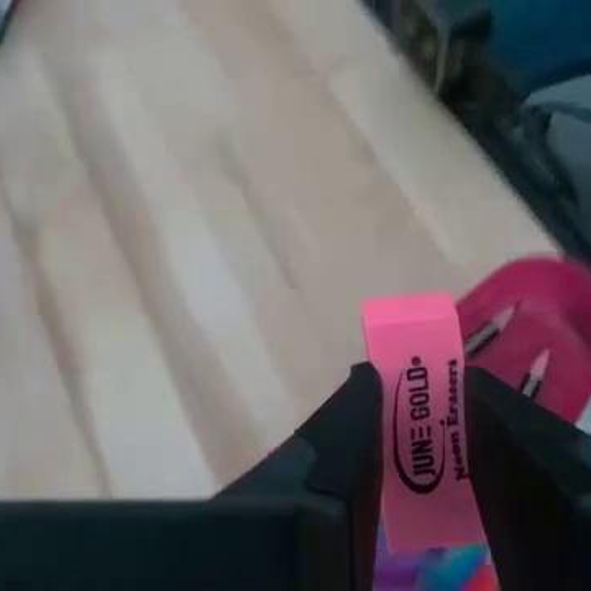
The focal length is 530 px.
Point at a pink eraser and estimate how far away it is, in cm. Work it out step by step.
Position in the image: (414, 347)
Endpoints: (407, 296), (435, 545)
Size in the image = sqrt((435 - 407)^2 + (545 - 296)^2) = 251 px
Real size ≈ 4.8 cm
Distance from the camera = focal length * real size / size in the image = 530 * 4.8 / 251 = 10.1 cm
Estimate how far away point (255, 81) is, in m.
0.302
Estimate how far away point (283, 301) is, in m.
0.253
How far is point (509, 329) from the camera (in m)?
0.232
